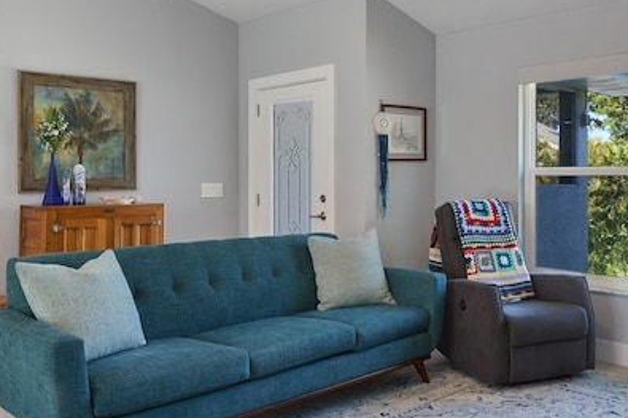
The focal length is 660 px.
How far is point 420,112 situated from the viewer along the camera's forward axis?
16.5ft

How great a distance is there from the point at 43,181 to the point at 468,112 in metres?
3.12

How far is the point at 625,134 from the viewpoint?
4193mm

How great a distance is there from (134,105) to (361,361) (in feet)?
9.56

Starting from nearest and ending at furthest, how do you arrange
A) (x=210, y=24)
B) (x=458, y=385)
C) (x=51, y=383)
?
(x=51, y=383), (x=458, y=385), (x=210, y=24)

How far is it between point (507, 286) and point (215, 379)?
2.12 meters

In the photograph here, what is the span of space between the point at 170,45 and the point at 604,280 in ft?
12.3

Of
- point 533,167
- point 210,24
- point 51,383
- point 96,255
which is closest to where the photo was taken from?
point 51,383

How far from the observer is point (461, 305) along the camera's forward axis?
389cm

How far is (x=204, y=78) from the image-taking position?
564 centimetres

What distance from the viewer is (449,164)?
5077 mm

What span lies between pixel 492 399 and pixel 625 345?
3.93 ft

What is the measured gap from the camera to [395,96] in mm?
4844

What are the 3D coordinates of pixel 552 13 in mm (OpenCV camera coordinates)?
(1620, -1328, 4371)

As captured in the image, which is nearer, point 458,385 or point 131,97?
point 458,385

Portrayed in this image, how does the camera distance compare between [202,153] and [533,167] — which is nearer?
[533,167]

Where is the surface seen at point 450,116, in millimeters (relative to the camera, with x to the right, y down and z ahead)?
(1056, -712, 5050)

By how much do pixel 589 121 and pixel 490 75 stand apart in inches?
31.2

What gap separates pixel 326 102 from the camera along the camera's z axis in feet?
16.3

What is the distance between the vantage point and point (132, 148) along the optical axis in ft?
17.2

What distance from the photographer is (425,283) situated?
3.82 metres

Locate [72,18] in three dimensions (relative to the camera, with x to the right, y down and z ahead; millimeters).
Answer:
(-1767, -1402, 4921)

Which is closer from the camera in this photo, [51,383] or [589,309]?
[51,383]
